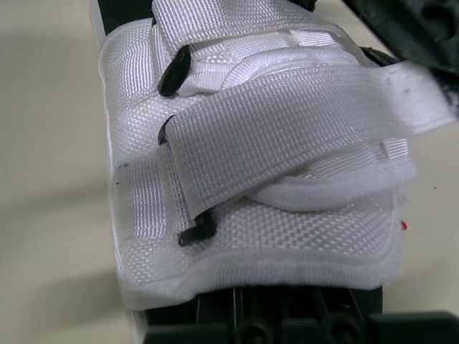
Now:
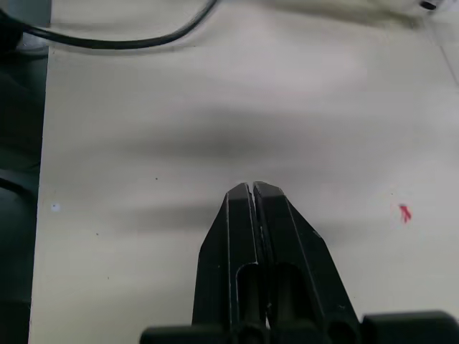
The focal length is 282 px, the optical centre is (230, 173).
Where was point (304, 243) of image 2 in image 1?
on the gripper
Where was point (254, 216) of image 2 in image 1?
on the gripper
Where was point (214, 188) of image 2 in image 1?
[43, 234]
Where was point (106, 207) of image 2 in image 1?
out of view
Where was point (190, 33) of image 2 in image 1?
out of view
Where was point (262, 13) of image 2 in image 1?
out of view
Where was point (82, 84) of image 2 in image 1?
out of view
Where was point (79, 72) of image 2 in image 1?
out of view
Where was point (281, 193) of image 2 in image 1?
on the gripper
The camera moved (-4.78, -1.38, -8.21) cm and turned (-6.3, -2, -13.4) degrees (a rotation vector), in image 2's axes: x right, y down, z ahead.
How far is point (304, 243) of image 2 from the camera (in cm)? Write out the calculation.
Match in image 1: it moves with the camera, so can't triangulate
Estimated depth ~ 6.8 cm
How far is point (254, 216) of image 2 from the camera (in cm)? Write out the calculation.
Match in image 1: it moves with the camera, so can't triangulate
Estimated depth ~ 7.7 cm
